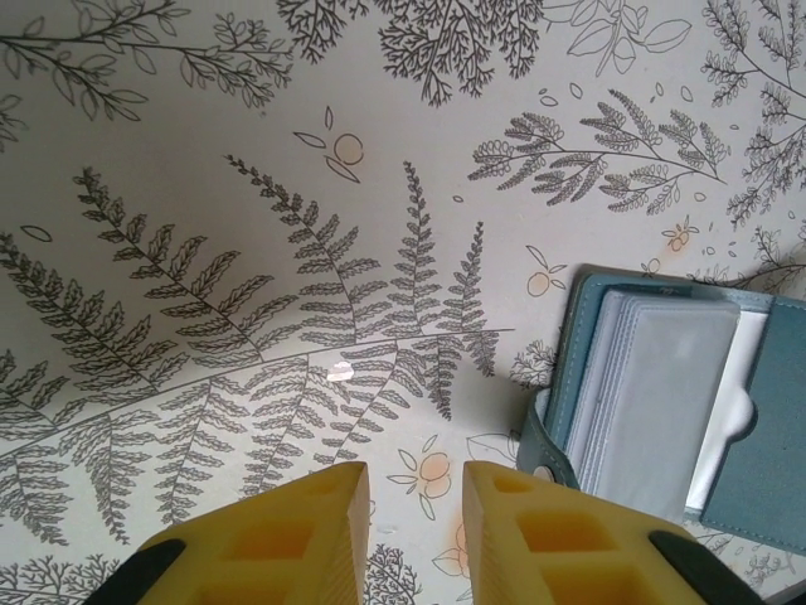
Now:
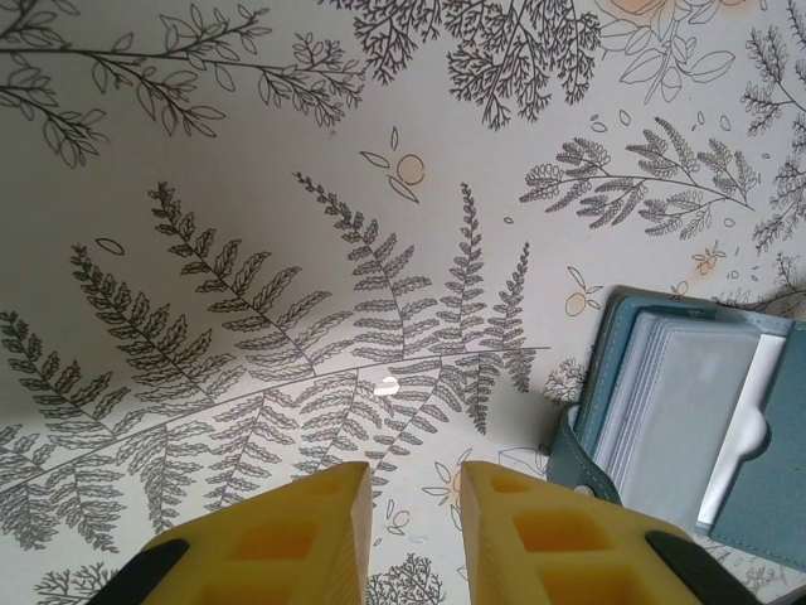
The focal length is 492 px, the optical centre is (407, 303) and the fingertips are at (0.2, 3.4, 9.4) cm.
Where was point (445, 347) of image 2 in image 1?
[399, 330]
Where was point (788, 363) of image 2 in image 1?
[772, 340]
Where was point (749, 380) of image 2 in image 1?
[732, 358]
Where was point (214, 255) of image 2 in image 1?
[147, 240]
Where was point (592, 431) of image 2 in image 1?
[565, 414]
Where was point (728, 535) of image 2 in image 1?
[720, 519]
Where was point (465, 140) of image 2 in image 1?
[404, 118]
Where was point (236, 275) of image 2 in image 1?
[171, 260]
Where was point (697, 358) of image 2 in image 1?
[671, 337]
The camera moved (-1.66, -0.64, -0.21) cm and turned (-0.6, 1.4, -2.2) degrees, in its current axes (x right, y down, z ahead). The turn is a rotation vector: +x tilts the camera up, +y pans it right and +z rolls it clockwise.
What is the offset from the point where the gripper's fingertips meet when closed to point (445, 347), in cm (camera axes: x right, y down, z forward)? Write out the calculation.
Match in image 1: (399, 330)
Lens distortion: small
With the camera's turn undone = (399, 330) rotated by (0.6, -1.4, 2.2) degrees = (386, 324)
Shift in x = 386 - 445 = -59 px
Pixels from centre = 386 - 407 = -21 px
Depth = (focal length · move right - pixels from centre · move ahead) / shift = (492 · (-1.66) - (-21) · (-0.21)) / (-59) = (-816.72 - 4.41) / (-59) = -821.13 / (-59) = 13.9 cm
Right of the camera = (x - centre x) · depth / focal length = (445 - 407) · 13.9 / 492 = 1.1 cm
Down from the camera = (y - centre y) · depth / focal length = (347 - 303) · 13.9 / 492 = 1.2 cm
Offset = (right, down, depth) - fingertips = (1.1, 1.2, 13.9) - (0.2, 3.4, 9.4) = (0.9, -2.2, 4.5) cm
Between the fingers? no
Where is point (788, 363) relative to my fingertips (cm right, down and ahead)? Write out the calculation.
Match in image 1: (772, 340)
Lens distortion: small
With the camera's turn undone = (772, 340) rotated by (0.6, -1.4, 2.2) degrees = (752, 348)
Shift in x = 752 - 788 = -36 px
Pixels from centre = 752 - 407 = 345 px
Depth = (focal length · move right - pixels from centre · move ahead) / shift = (492 · (-1.66) - 345 · (-0.21)) / (-36) = (-816.72 - (-72.45)) / (-36) = -744.27 / (-36) = 20.7 cm
Right of the camera ≈ 16.3 cm
Down from the camera ≈ 2.6 cm
Offset = (right, down, depth) - fingertips = (16.3, 2.6, 20.7) - (0.2, 3.4, 9.4) = (16.1, -0.8, 11.3) cm
Between the fingers? no
